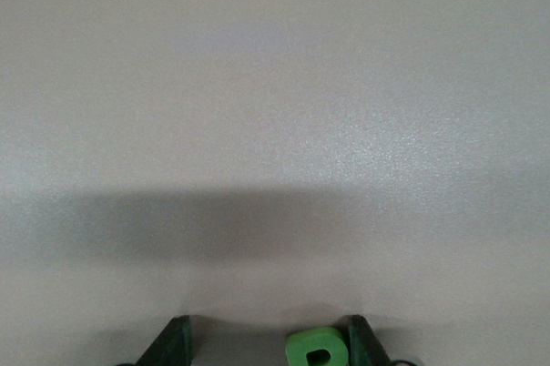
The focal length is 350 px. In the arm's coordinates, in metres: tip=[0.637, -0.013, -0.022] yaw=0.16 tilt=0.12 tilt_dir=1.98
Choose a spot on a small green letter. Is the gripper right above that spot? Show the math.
Small green letter: pixel (316, 352)
Going straight down, the gripper lands at: (269, 328)
Offset right in the image ≈ 0.021 m
Offset up in the image ≈ -0.004 m
Image right, in the arm's axes = (cos(yaw), sin(yaw)) = (cos(0.16), sin(0.16)) = (0.987, 0.159)
Image up, in the arm's axes = (-sin(yaw), cos(yaw)) = (-0.159, 0.987)
Move = offset right · image right + offset up · image up = 0.021 · (0.987, 0.159) + (-0.004) · (-0.159, 0.987) = (0.021, -0.001) m
Target = tip + move = (0.637, -0.013) + (0.021, -0.001) = (0.658, -0.014) m
Length of the move = √(0.021² + (-0.001)²) = 0.021 m
Lined up (within 0.02 m)? 0.021 ≥ 0.02, so no
